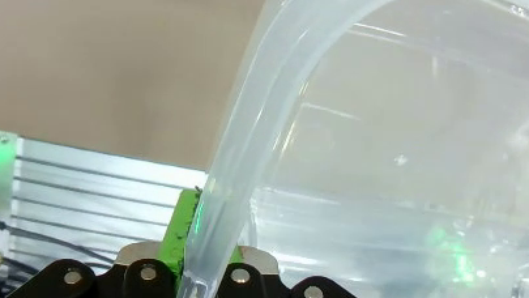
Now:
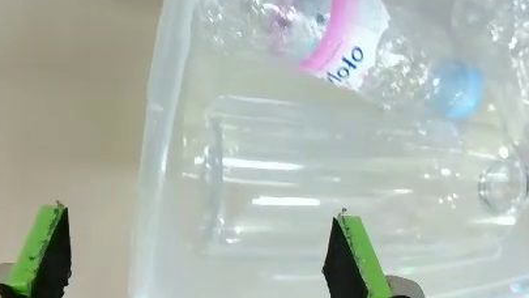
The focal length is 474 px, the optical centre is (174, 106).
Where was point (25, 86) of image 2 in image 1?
out of view
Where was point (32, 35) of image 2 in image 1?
out of view
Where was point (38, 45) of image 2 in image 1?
out of view
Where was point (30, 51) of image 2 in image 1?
out of view
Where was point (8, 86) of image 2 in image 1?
out of view
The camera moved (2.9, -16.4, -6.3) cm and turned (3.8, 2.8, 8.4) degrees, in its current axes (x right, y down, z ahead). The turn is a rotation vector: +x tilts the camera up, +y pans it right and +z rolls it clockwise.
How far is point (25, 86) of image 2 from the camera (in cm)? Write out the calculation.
In image 1: out of view, so can't triangulate
Depth by eye ≈ 34.9 cm
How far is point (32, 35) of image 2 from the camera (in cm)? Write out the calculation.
In image 1: out of view, so can't triangulate
Depth by eye ≈ 33.7 cm
